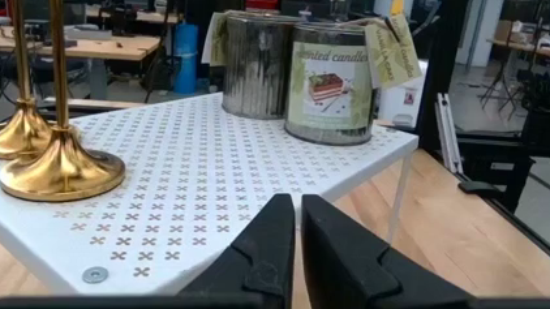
A vertical line starts at the photo's centre and slides sideways. To reach a side edge without ever crossing the brass candle stick holder at pixel (x=64, y=176), which way should it slide, right or left?
Right.

Poking the brass candle stick holder at pixel (x=64, y=176) so it moves away from the image's vertical centre line: left or right side?
Right.

